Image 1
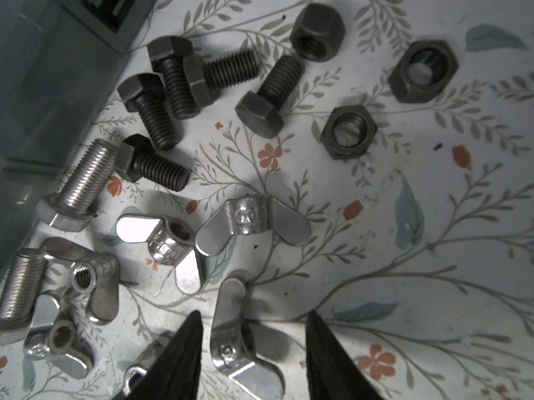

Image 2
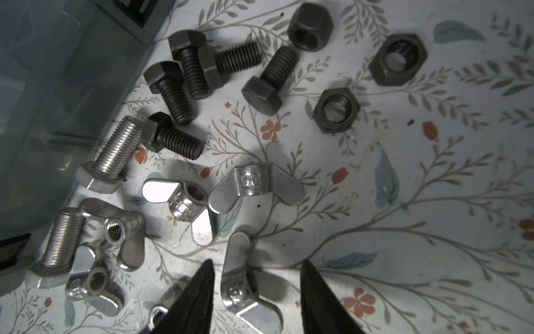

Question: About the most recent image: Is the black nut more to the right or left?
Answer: Right.

